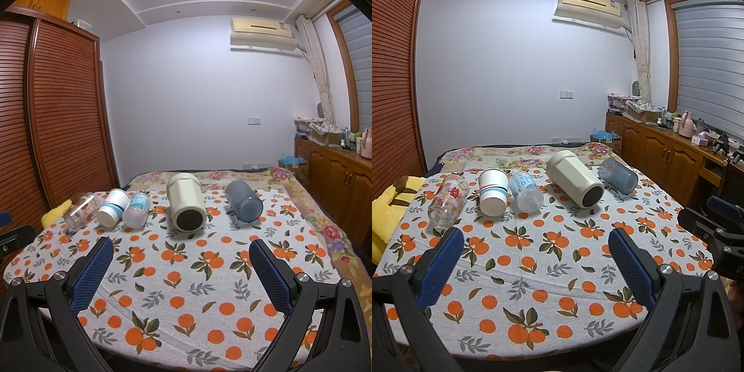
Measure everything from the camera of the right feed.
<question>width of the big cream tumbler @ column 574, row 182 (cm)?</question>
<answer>7.4cm.</answer>
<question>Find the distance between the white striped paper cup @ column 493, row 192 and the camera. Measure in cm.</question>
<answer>35.2cm.</answer>
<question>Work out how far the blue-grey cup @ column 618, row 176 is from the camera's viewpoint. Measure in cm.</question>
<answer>44.5cm.</answer>
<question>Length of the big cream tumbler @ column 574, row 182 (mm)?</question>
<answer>152mm.</answer>
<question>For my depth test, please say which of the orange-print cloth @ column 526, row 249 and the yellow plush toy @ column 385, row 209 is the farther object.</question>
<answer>The yellow plush toy.</answer>
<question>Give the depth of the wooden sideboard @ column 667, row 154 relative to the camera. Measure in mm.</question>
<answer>1380mm.</answer>
